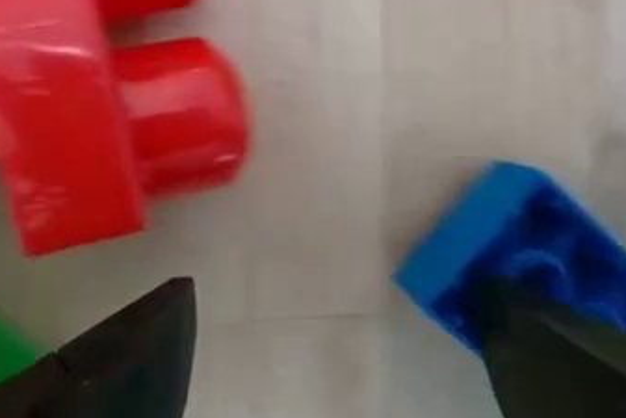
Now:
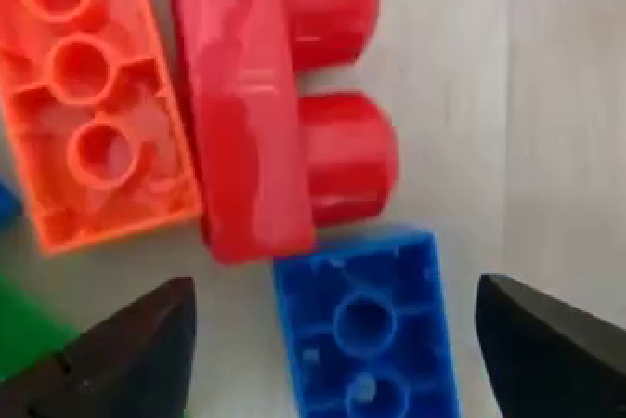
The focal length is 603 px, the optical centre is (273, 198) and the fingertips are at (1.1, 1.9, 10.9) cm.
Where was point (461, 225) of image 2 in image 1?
[335, 169]
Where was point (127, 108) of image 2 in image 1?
out of view
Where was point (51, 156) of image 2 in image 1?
out of view
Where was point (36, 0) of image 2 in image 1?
out of view
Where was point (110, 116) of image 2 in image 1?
out of view
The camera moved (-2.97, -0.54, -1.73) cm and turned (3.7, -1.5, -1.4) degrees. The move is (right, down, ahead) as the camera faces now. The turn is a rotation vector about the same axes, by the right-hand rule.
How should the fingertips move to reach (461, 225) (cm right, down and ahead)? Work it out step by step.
In image 1: (335, 169)
Lens distortion: small
Corrected for the turn = (335, 169) rotated by (-3.7, 1.5, 1.4) degrees = (351, 210)
Disparity in x = 351 − 461 = -110 px
Pixels from centre = 351 − 273 = 78 px
Depth = (focal length × move right − pixels from centre × move ahead) ÷ disparity = (603 × (-2.97) − 78 × (-1.73)) ÷ (-110) = (-1790.91 − (-134.94)) ÷ (-110) = -1655.97 ÷ (-110) = 15.1 cm
Right of the camera = (x − centre x) × depth ÷ focal length = (461 − 273) × 15.1 ÷ 603 = 4.7 cm
Down from the camera = (y − centre y) × depth ÷ focal length = (225 − 198) × 15.1 ÷ 603 = 0.7 cm
From the fingertips = (right, down, depth) − fingertips = (4.7, 0.7, 15.1) − (1.1, 1.9, 10.9) = (3.6, -1.2, 4.2) cm
If I closed now, would that point be between the fingertips? no
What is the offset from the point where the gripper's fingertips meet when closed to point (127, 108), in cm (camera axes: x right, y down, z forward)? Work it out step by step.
In image 1: out of view, so can't triangulate
Estimated depth ≈ 11.9 cm
Right of the camera = (x − centre x) × depth ÷ focal length = (127 − 273) × 11.9 ÷ 603 = -2.9 cm
Down from the camera = (y − centre y) × depth ÷ focal length = (108 − 198) × 11.9 ÷ 603 = -1.8 cm
From the fingertips = (right, down, depth) − fingertips = (-2.9, -1.8, 11.9) − (1.1, 1.9, 10.9) = (-4.0, -3.7, 1.0) cm
If I closed now, would that point be between the fingertips? no
